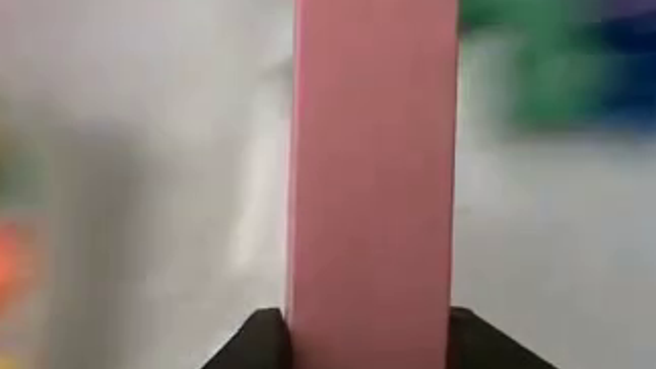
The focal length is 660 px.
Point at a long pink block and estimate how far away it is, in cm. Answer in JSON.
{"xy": [368, 294], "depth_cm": 8.7}
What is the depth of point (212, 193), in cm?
26.2
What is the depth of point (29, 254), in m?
0.26
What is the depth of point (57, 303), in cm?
27.5
